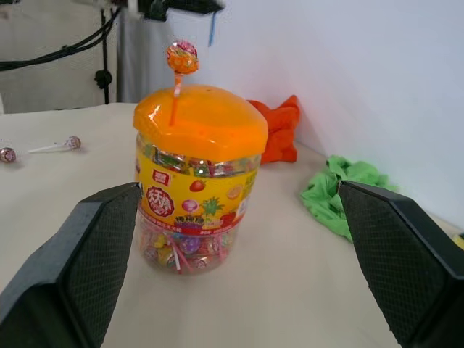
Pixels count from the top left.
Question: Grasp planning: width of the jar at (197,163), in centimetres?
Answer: 12.9

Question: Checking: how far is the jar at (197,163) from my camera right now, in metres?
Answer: 0.279

